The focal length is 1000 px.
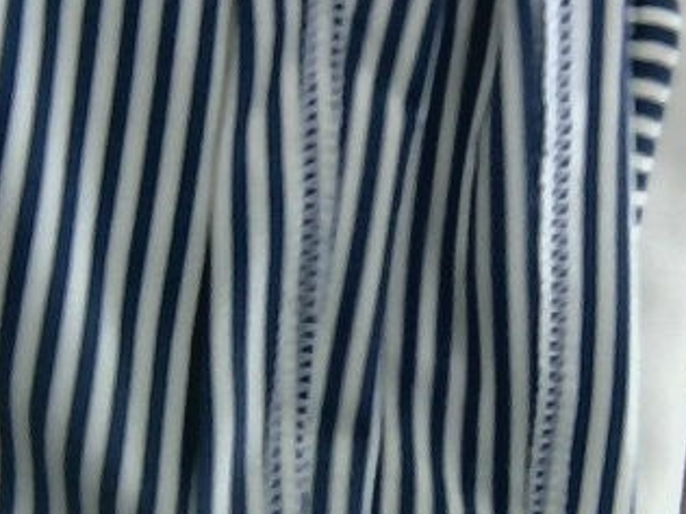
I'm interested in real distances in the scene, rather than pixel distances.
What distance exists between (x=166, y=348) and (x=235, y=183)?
2.9cm

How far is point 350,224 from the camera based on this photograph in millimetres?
167

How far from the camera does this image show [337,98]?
168 mm

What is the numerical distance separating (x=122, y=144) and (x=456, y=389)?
7.0cm

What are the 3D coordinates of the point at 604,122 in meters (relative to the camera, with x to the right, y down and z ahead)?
(0.045, -0.023, 0.173)

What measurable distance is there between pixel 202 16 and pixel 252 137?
0.069 ft

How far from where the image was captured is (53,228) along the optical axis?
159mm

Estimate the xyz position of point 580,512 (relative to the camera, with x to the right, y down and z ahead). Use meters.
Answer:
(0.042, 0.045, 0.172)

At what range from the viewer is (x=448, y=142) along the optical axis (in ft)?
0.573

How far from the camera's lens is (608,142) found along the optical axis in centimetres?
17.3

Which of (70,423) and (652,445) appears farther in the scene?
(652,445)

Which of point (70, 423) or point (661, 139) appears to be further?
point (661, 139)

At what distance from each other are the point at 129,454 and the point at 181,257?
0.108ft

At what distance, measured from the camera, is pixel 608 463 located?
6.80 inches

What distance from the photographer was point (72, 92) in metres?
0.162

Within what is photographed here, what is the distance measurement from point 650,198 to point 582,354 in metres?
0.035

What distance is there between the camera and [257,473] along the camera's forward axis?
16.3cm

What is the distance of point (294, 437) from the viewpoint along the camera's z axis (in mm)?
165

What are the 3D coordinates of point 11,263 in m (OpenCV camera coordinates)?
(-0.051, 0.001, 0.157)

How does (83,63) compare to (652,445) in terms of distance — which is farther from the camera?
(652,445)
